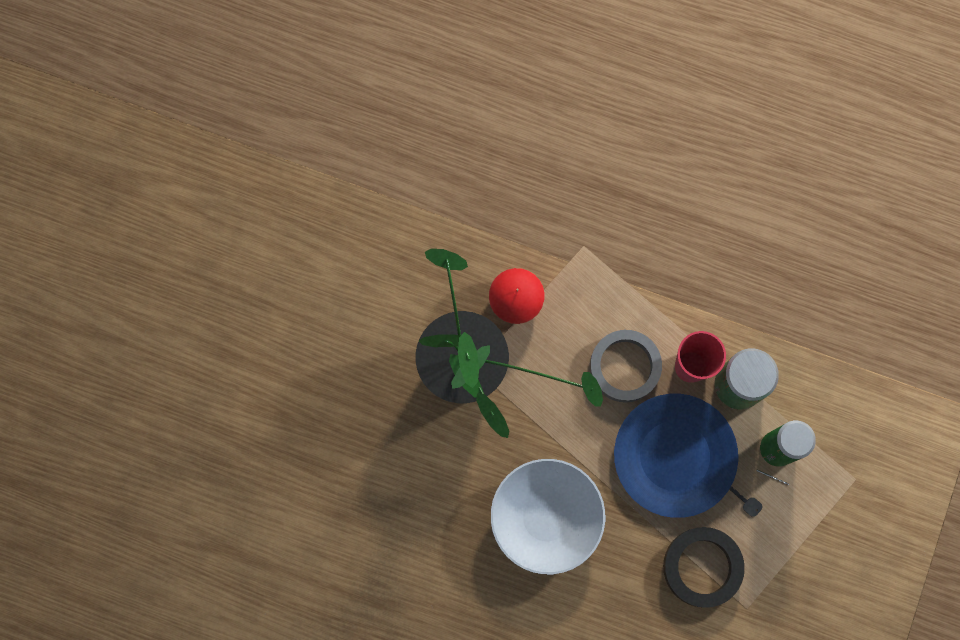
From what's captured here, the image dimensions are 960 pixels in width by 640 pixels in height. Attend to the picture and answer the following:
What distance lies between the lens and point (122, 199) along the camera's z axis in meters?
2.219

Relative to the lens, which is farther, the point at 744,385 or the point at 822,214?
the point at 822,214

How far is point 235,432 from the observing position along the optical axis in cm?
215.5

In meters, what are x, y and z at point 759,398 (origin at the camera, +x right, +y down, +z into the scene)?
(0.390, 0.110, 2.055)

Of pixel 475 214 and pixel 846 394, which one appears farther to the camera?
pixel 475 214

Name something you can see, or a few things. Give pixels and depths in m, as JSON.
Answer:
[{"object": "key", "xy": [749, 503], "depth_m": 2.132}]

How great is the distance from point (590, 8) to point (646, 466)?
4.518ft

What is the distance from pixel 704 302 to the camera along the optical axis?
3.075 meters

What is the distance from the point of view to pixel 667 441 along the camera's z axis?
214.8 cm

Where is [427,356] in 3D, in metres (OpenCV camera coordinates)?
(-0.073, 0.051, 2.056)

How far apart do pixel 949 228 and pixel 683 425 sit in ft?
4.028

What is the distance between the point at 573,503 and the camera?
83.91 inches

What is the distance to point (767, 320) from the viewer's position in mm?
3068

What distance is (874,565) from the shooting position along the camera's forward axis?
212.1 cm

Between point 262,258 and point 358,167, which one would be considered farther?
point 358,167

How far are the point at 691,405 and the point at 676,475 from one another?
10.4 cm

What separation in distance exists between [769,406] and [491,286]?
445 mm

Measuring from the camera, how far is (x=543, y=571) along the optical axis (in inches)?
81.66
